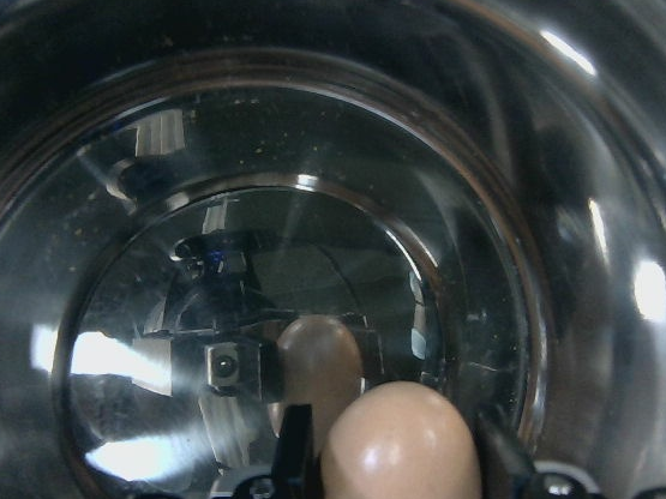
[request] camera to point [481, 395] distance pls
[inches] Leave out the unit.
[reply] 7.7
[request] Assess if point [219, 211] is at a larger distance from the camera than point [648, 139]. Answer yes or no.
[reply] yes
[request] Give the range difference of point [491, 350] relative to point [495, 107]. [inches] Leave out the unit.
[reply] 1.7
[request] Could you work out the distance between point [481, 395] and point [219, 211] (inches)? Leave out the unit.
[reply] 4.4
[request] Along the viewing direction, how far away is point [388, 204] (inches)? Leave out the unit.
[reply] 7.7
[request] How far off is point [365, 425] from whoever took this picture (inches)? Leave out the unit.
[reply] 5.5
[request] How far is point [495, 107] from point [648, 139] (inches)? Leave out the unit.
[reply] 1.6
